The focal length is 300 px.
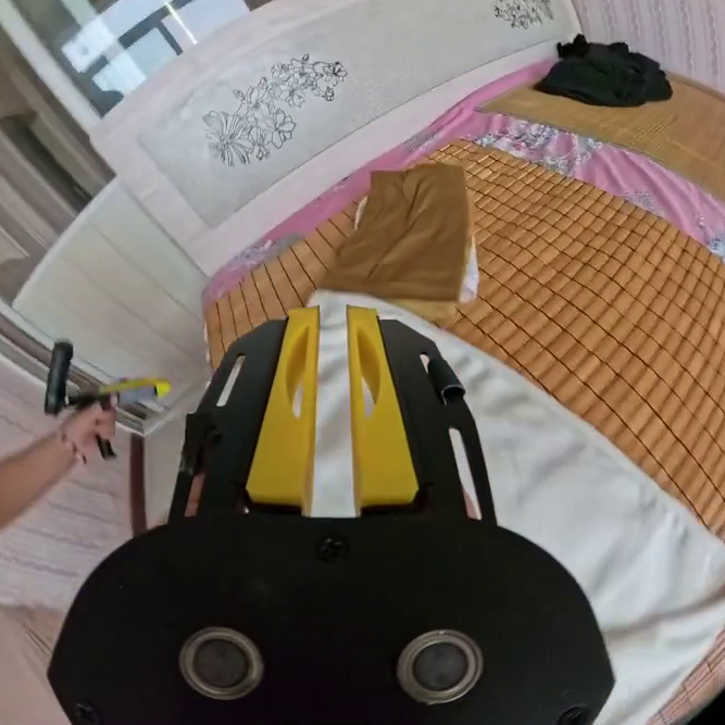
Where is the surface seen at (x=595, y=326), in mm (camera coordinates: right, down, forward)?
(196, -22, 216)

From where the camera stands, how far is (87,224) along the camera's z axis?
2.298ft

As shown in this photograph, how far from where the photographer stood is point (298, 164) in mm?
750

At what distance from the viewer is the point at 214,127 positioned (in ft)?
1.961

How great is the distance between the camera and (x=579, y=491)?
0.542ft

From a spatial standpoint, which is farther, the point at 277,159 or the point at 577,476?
the point at 277,159

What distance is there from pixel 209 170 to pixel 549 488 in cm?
96.3

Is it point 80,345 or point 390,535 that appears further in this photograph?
point 80,345

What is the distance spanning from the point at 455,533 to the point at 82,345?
1.531 m

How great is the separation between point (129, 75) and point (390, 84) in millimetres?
770

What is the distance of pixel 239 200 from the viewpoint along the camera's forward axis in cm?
75.8

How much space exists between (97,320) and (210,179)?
787 millimetres

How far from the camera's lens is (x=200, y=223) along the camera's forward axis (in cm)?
76.2

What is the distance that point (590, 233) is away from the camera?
25.3 cm

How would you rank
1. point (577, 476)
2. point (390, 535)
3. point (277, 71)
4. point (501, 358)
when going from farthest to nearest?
point (277, 71), point (501, 358), point (577, 476), point (390, 535)

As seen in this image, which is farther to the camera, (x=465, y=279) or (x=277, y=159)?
(x=277, y=159)

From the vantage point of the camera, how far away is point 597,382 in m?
0.199

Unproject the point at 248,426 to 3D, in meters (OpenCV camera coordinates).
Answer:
(-0.028, 0.017, 0.073)

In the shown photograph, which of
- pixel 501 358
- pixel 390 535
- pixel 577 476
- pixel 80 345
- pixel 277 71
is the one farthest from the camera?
pixel 80 345

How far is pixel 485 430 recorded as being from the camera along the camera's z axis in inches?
8.44

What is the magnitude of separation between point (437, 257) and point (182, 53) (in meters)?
0.863

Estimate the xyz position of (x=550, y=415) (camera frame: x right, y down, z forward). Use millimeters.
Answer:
(132, 41, 195)

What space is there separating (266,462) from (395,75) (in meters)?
1.075
